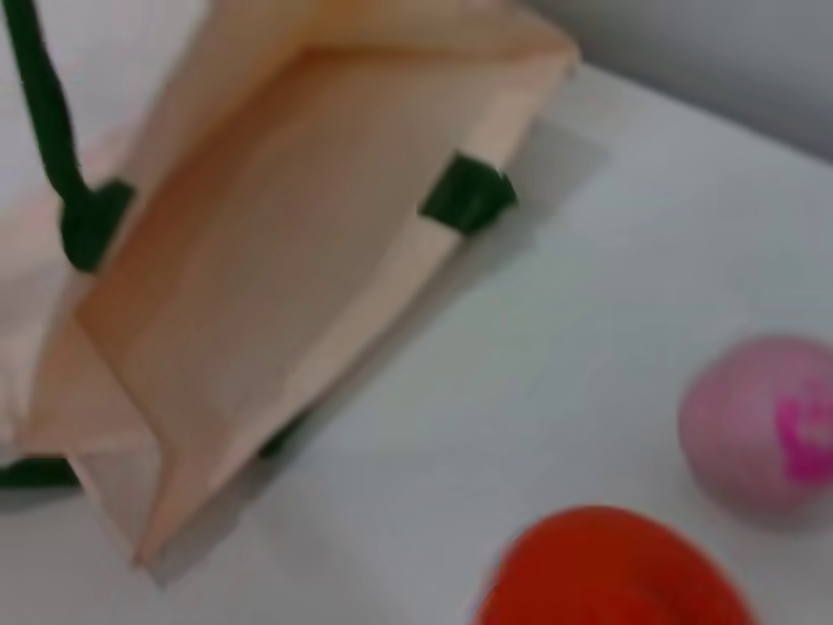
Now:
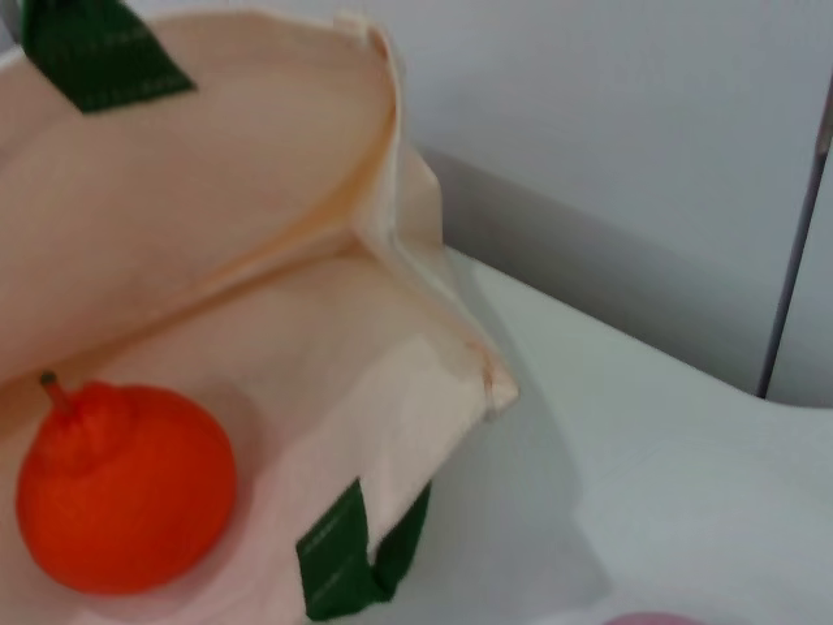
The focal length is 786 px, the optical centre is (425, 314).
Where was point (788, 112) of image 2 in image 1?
out of view
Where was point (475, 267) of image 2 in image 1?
[606, 86]
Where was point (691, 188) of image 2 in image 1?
out of view
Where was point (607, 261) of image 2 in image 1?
[733, 74]
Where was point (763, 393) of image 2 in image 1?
out of view
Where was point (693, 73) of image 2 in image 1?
out of view
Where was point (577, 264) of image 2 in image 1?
[702, 81]
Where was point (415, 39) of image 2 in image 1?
out of view
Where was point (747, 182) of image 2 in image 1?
out of view
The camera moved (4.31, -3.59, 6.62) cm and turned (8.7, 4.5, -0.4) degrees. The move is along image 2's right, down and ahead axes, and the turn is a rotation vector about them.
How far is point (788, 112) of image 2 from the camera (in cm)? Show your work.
Match in image 1: out of view, so can't triangulate
Estimated depth ≈ 29.4 cm
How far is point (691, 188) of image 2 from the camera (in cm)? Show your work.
Match in image 1: out of view, so can't triangulate
Estimated depth ≈ 34.5 cm
